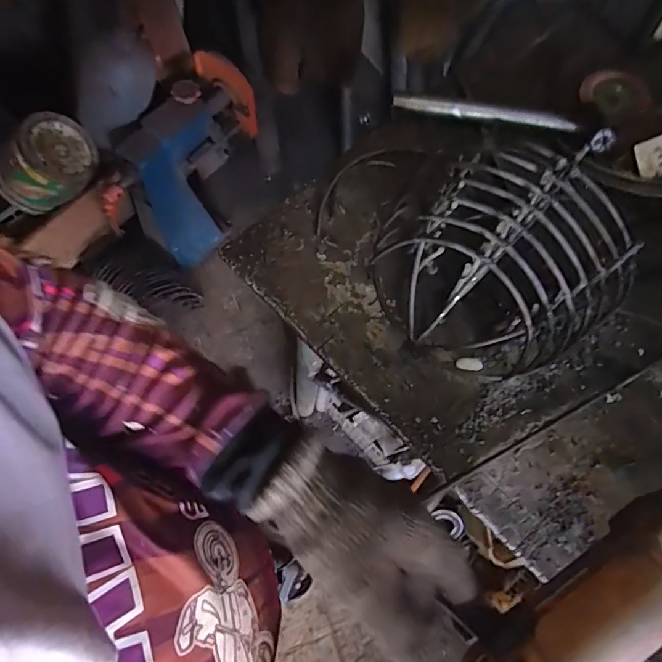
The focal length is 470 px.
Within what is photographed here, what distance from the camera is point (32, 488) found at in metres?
0.19

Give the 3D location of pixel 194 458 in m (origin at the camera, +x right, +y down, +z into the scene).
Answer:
(-0.083, 0.078, 0.284)

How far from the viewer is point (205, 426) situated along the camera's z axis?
28.0 centimetres

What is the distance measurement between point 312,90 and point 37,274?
3.693 ft

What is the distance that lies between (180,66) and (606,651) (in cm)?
138.5

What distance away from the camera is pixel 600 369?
1.536ft

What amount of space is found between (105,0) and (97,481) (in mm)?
1344

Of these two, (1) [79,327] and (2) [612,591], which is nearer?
(1) [79,327]

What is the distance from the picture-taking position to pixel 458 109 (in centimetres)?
52.6

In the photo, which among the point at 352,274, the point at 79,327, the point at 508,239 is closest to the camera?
the point at 79,327

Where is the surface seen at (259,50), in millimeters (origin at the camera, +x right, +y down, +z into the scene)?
(-173, -675, 1130)

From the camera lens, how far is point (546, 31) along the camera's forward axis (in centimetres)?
60.3

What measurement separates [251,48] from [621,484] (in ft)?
3.85

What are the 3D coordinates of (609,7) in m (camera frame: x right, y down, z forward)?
(0.338, -0.392, 0.568)

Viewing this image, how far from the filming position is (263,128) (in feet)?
4.30

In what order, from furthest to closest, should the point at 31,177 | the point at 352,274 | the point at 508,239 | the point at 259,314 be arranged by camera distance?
the point at 259,314 → the point at 31,177 → the point at 352,274 → the point at 508,239

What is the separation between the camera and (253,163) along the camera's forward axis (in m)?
1.41

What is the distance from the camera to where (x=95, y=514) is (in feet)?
0.83

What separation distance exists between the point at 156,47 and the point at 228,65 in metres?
0.17

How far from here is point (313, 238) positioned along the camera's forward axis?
0.48 meters

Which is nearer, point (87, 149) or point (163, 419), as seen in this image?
point (163, 419)

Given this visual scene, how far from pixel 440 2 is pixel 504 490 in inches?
40.47

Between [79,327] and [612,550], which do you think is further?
[612,550]
